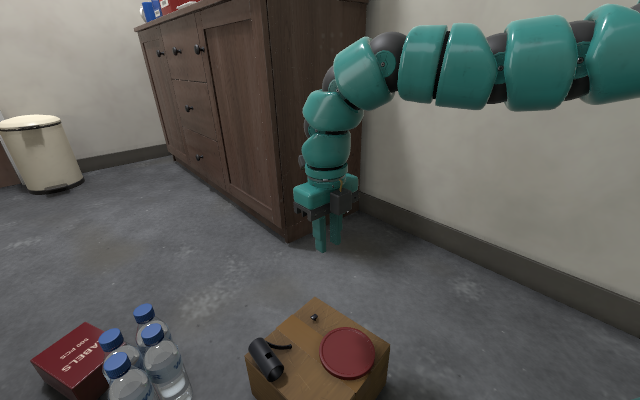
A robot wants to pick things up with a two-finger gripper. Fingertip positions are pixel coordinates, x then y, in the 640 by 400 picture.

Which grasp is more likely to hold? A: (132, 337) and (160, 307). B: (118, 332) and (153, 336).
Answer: A

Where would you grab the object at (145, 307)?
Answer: [[131, 329], [161, 314]]

